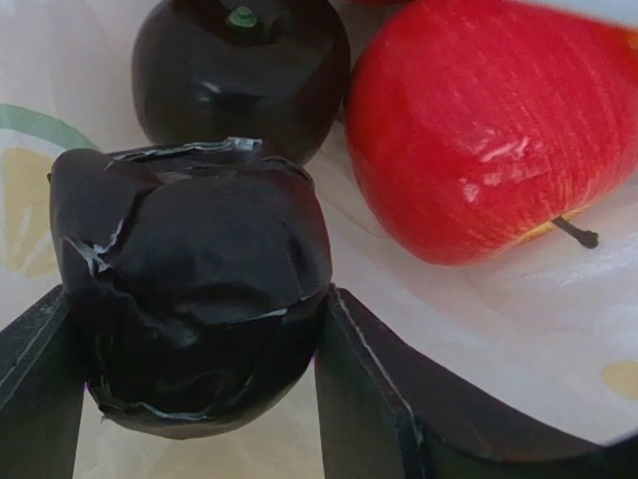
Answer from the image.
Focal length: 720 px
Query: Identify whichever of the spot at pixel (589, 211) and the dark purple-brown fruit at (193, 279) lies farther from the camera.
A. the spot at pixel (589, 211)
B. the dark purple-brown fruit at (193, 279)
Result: A
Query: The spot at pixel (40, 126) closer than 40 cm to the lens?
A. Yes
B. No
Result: A
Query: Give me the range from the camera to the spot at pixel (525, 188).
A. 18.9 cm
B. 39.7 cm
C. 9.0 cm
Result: A
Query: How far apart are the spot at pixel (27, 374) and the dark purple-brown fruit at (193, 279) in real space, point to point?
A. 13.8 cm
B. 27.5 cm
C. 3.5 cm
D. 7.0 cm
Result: C
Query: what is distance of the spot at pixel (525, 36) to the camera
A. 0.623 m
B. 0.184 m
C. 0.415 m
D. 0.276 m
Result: B
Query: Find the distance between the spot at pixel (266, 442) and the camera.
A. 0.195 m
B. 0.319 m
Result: A
